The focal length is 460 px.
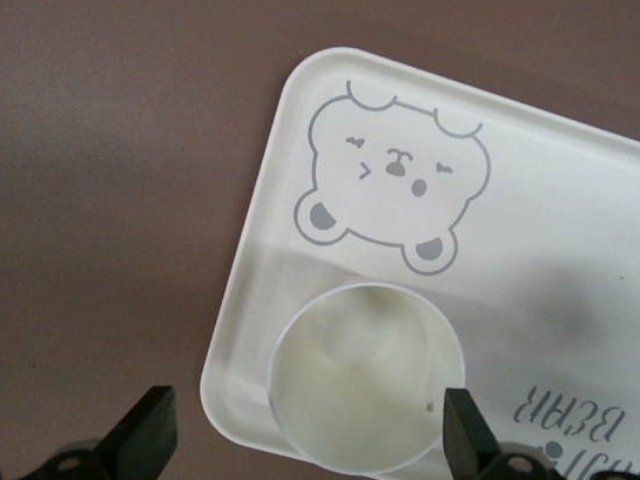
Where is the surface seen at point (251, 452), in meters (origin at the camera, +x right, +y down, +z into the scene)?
(-0.039, 0.123, 0.264)

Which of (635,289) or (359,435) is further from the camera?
(635,289)

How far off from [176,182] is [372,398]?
155 millimetres

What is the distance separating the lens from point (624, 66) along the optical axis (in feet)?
0.821

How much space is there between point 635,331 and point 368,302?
0.525 feet

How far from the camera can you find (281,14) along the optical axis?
0.812 ft

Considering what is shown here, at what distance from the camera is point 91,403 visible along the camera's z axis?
261mm

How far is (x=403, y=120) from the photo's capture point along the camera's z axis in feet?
0.814

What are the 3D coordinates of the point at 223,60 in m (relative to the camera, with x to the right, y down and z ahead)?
(-0.052, -0.098, 0.249)

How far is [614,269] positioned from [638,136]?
3.06 inches

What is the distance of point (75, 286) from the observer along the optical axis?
25.7cm

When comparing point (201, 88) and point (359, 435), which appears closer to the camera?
point (359, 435)

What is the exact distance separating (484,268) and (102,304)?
0.707 feet

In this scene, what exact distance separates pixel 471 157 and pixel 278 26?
0.419 ft

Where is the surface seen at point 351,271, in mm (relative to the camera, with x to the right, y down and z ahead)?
(18, 18, 254)

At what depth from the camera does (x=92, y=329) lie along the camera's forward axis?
0.258 m

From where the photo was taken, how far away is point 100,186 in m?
0.253

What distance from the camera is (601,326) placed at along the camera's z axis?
0.847 feet

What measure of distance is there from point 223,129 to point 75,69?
0.085 metres

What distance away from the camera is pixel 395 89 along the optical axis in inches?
9.70
